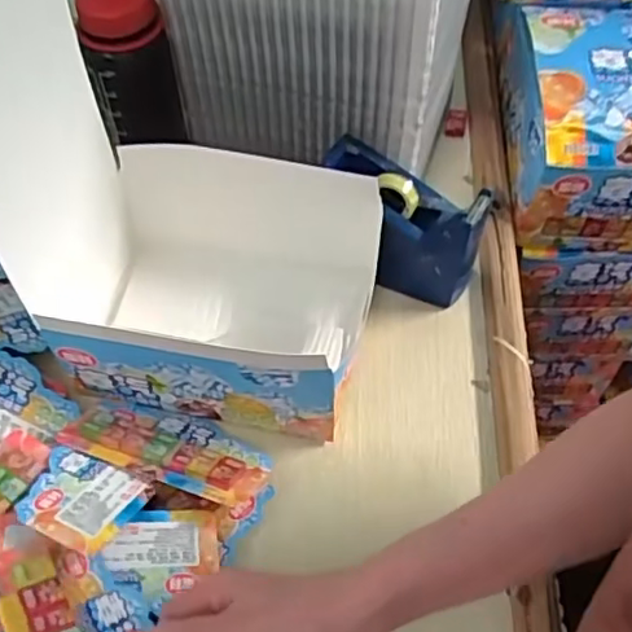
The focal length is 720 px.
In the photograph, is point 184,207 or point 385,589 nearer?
point 385,589

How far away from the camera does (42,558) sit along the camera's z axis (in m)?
0.410

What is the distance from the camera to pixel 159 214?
23.01 inches

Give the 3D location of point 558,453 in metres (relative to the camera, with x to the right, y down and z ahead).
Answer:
(0.124, 0.074, 0.376)

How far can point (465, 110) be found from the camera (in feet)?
2.320

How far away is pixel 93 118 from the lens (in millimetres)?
518

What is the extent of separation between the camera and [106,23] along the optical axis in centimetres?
53.6

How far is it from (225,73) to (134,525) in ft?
1.137

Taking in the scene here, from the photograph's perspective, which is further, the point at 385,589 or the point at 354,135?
the point at 354,135

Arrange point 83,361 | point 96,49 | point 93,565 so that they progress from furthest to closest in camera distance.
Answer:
point 96,49 → point 83,361 → point 93,565

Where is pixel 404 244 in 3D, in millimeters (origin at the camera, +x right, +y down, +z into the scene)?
(63, -48, 562)

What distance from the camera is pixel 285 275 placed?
2.006ft

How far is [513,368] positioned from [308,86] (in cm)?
25.5

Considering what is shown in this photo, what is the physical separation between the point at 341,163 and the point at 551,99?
174 mm

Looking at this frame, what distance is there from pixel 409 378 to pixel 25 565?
0.995 ft

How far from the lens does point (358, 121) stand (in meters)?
0.573

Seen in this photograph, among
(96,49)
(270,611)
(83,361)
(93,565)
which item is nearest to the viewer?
(270,611)

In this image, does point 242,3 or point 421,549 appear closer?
point 421,549

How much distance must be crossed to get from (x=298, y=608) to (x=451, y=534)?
8.7 centimetres

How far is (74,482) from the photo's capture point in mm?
449

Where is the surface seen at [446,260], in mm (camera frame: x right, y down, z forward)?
(94, -35, 561)

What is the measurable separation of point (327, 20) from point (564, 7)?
0.286m

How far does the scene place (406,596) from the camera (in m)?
0.353
